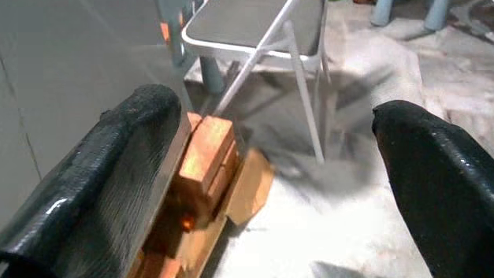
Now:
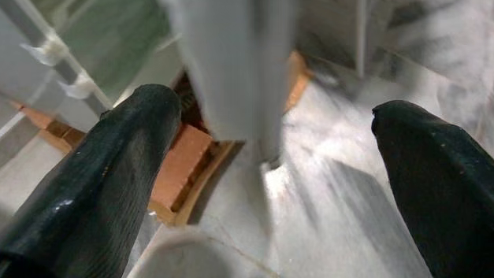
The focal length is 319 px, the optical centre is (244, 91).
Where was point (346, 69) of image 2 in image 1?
[306, 157]
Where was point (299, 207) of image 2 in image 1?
out of view
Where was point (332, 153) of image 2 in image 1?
[312, 253]
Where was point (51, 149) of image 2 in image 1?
out of view
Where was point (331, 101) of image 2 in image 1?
[299, 194]
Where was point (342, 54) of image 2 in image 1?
[300, 143]
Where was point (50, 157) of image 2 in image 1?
out of view
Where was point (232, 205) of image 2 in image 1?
out of view
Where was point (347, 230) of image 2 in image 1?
out of view
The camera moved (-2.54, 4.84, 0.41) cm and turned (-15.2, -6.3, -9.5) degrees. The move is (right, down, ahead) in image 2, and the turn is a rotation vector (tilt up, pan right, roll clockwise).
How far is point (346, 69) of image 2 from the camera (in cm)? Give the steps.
Same point in image 1: (306, 157)
Lens distortion: small
With the camera's turn undone = (306, 157) rotated by (15.2, 6.3, 9.5) degrees = (337, 85)
Parallax in y = 85 - 69 = 16 px
Pixels from centre = 85 - 91 = -6 px
Depth = (focal length · move down - pixels from centre · move ahead) / parallax = (319 · 4.84 - (-6) · 0.41) / 16 = (1543.96 - (-2.46)) / 16 = 1546.42 / 16 = 96.7 cm
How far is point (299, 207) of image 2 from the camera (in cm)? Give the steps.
Same point in image 1: out of view, so can't triangulate
Depth ≈ 76.2 cm
